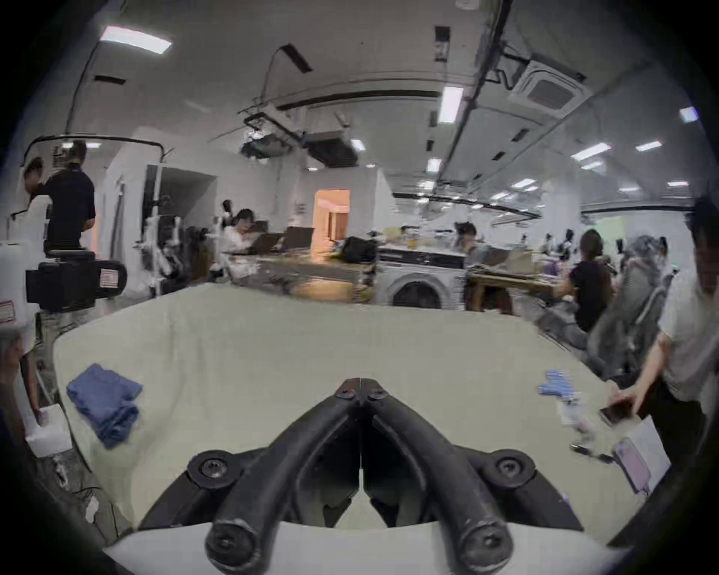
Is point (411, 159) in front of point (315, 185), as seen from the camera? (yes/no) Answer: no
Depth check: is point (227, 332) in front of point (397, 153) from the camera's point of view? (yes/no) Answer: yes
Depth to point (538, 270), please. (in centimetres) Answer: approx. 116 centimeters
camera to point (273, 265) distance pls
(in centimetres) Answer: approx. 147 centimeters
